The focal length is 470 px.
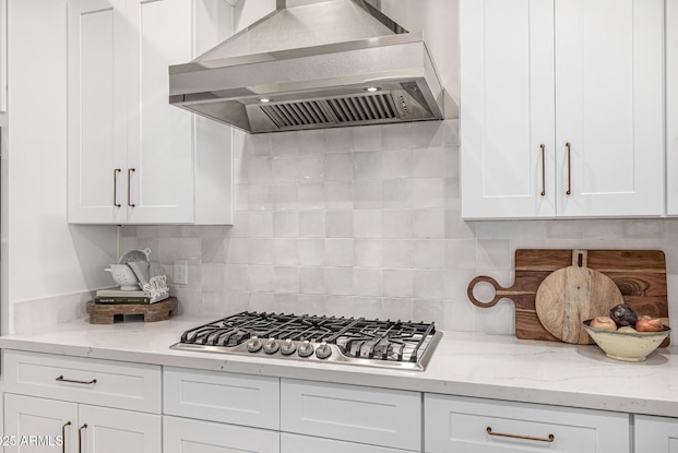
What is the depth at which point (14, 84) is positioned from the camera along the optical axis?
1.99 m

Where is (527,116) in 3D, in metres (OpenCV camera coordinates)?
(0.65, -0.38, 1.61)

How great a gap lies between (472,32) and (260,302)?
1.50 m

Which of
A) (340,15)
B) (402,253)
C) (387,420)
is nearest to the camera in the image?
(387,420)

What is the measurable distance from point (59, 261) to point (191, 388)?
103 centimetres

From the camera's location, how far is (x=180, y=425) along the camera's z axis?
1.67 meters

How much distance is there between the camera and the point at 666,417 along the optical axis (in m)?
1.21

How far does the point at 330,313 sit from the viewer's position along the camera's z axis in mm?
2174

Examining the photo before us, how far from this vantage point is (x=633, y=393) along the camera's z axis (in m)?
1.25

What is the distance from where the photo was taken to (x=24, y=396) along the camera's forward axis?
1.90m

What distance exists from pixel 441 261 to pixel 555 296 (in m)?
0.46

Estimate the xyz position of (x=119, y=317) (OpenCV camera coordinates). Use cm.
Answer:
(-107, 44, 228)

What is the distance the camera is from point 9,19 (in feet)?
6.44

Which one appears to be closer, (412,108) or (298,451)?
(298,451)

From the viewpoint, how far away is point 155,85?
208cm

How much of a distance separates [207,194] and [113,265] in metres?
0.63

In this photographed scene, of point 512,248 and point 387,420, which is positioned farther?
point 512,248

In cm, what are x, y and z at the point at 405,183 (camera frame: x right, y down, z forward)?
(29, -19, 206)

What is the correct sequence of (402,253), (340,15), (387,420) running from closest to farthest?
(387,420) < (340,15) < (402,253)

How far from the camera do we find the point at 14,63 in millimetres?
1985

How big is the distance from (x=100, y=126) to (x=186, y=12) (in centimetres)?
65

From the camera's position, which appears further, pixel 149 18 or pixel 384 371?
pixel 149 18

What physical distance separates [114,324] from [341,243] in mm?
1127
